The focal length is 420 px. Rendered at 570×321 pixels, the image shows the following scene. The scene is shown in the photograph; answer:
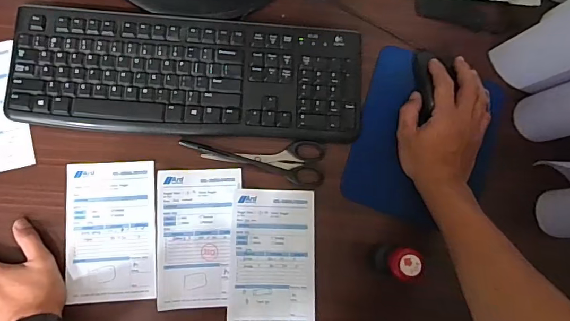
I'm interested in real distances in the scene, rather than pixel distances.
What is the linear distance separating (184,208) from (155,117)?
11.8 centimetres

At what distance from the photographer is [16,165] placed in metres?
0.481

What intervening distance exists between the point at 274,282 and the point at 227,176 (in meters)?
0.140

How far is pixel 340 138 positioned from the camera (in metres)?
0.552

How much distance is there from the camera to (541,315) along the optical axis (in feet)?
1.257

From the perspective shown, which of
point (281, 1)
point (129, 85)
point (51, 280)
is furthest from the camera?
point (281, 1)

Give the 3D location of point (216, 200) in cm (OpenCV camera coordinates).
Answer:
(-8.6, 4.9, 52.2)

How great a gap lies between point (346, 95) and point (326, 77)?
3.4cm

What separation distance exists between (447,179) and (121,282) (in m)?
0.397

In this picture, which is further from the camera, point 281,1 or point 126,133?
point 281,1

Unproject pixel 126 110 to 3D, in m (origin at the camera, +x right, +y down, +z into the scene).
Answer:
(-0.196, -0.062, 0.499)

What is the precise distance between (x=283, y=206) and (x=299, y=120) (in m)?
0.109

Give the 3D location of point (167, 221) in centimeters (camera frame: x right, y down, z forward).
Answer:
(-14.3, 7.4, 50.4)

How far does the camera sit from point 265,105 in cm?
52.7

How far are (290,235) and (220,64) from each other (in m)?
0.231

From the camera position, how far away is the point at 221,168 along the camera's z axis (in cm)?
52.5

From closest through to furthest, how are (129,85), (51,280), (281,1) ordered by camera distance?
(51,280), (129,85), (281,1)

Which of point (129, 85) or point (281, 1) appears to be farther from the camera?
point (281, 1)

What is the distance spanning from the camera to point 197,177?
0.519 meters

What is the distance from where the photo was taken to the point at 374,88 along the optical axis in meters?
0.580

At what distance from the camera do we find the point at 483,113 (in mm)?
545

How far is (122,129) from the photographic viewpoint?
0.502 m
